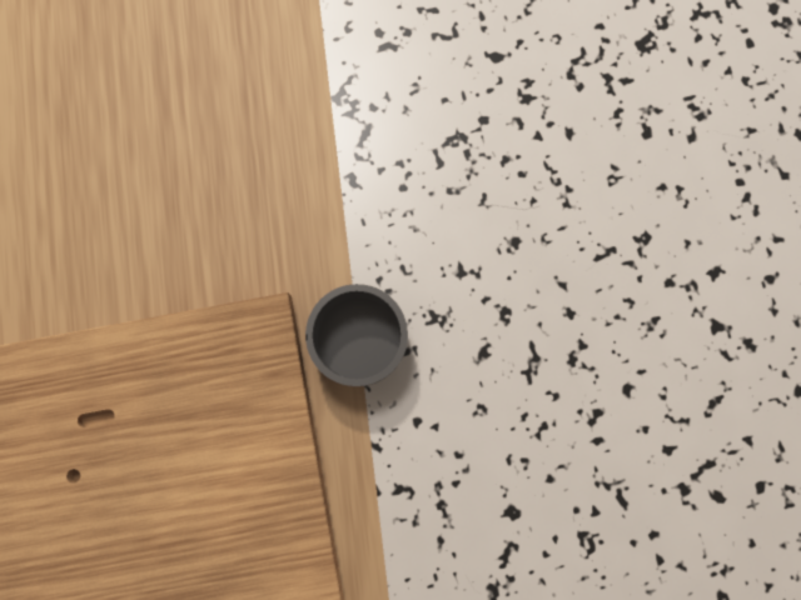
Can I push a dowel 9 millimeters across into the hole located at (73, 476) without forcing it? no
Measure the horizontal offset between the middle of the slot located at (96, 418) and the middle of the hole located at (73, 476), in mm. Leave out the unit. 26
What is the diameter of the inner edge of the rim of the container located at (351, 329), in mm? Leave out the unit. 37
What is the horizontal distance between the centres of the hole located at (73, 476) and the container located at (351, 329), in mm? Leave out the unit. 134
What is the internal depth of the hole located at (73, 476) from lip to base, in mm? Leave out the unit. 6
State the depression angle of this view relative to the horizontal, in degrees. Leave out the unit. 83
